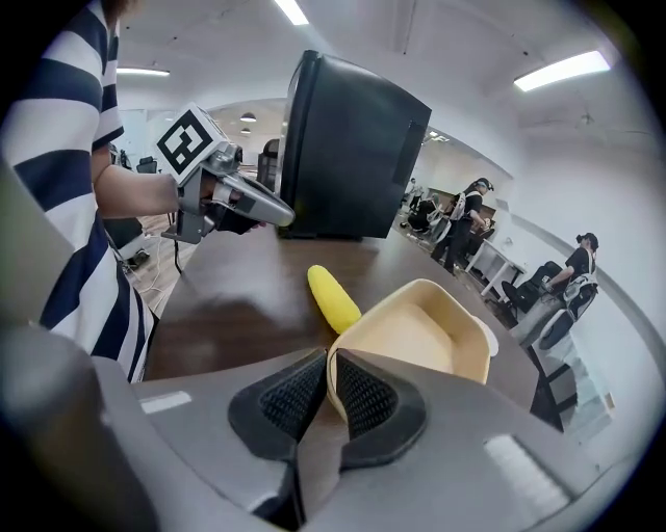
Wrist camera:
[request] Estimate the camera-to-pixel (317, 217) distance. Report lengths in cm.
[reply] 45
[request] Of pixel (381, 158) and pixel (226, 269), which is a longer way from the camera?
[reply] pixel (381, 158)
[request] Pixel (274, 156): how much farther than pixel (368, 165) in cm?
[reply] 85
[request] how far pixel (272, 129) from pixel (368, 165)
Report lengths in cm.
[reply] 468
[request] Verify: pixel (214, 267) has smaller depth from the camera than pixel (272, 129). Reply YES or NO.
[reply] YES
